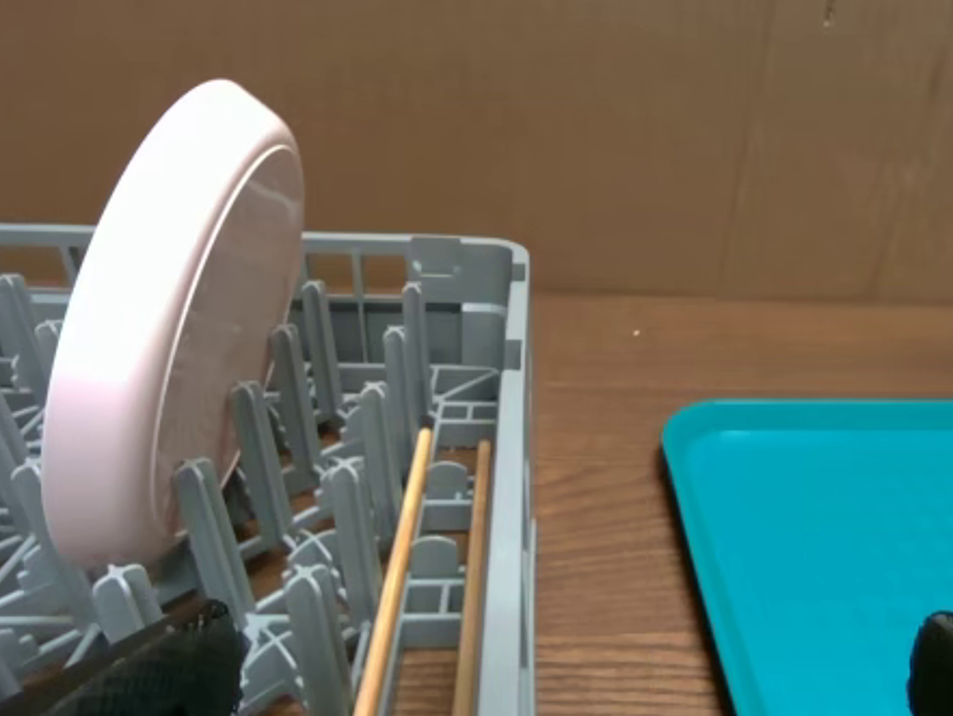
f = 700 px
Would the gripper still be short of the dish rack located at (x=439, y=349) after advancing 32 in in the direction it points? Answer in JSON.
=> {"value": false}
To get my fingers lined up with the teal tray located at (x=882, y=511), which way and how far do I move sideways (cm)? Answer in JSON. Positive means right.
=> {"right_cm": 16.3}
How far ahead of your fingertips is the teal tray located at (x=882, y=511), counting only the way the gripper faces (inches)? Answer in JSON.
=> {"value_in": 9.4}
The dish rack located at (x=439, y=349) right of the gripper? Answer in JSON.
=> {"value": false}
